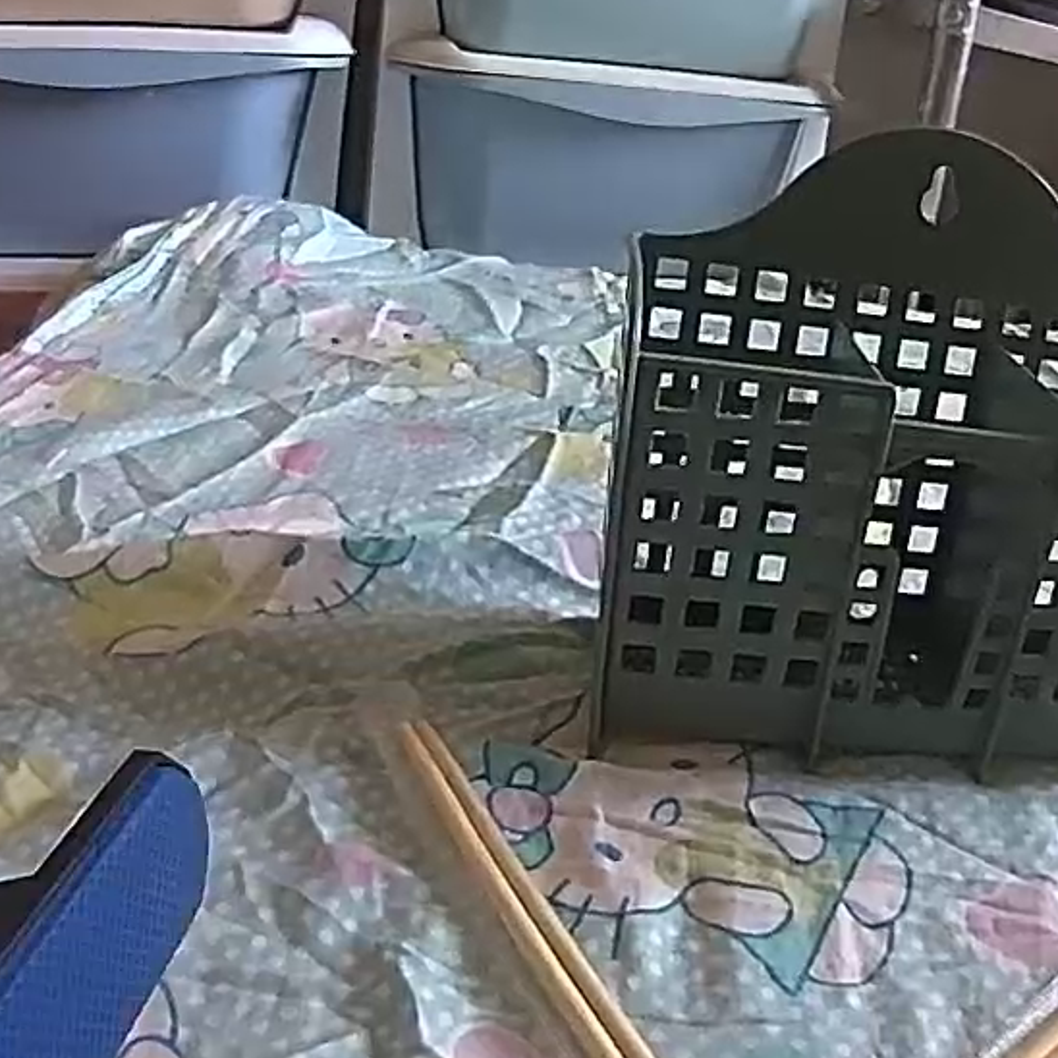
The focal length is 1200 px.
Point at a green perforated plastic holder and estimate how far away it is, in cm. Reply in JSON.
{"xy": [939, 495], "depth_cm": 29.3}
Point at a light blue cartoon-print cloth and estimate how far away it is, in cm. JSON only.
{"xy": [273, 502], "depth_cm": 39.4}
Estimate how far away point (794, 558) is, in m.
0.29
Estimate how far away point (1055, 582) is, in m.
0.29
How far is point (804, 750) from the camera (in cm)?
30.9
